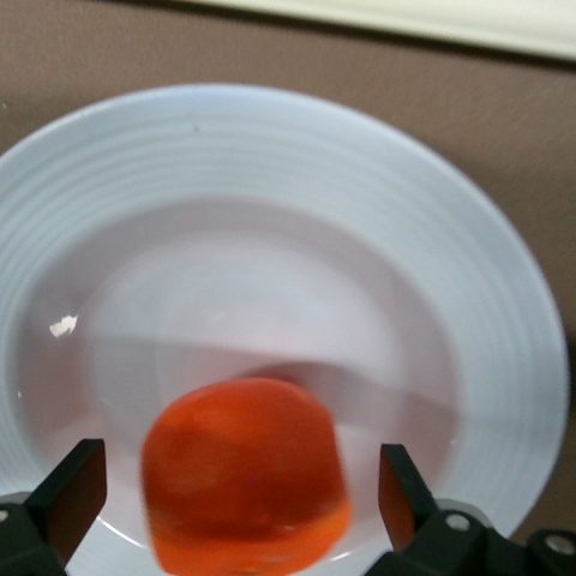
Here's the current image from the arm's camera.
1. which closer to fingertip, the orange or the plate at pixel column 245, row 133
Reply in plain English.
It's the orange.
